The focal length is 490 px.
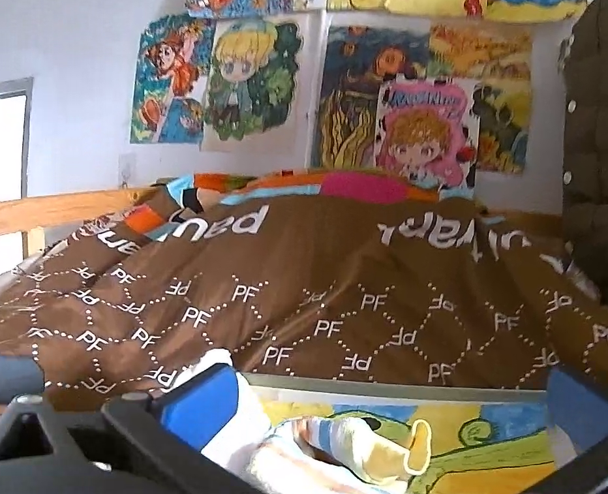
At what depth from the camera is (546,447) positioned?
38.0 cm

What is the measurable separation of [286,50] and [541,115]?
2.168 ft

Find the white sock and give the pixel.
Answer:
[243, 417]

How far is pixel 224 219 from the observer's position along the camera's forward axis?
0.81 m

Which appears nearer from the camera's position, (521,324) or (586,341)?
(586,341)

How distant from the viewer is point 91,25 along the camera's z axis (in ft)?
4.38

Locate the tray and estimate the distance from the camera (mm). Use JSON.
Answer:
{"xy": [409, 392], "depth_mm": 476}

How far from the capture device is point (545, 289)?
1.701ft

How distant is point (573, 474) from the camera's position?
0.186ft

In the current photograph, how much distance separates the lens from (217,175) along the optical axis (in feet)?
3.77

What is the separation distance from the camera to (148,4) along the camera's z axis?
127.0 cm

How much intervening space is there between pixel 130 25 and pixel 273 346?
117.2 cm

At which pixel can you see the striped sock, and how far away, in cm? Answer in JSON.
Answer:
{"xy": [335, 444], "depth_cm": 33.3}

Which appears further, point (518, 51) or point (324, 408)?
point (518, 51)

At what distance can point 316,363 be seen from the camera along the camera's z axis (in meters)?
0.56

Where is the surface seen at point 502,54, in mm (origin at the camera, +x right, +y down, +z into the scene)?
(467, -474, 1038)

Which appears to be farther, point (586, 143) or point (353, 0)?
point (353, 0)

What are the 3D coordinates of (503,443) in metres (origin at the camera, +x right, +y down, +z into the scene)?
(0.181, 0.186, 0.399)

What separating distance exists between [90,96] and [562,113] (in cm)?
134.7

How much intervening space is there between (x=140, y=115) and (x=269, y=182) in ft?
2.13
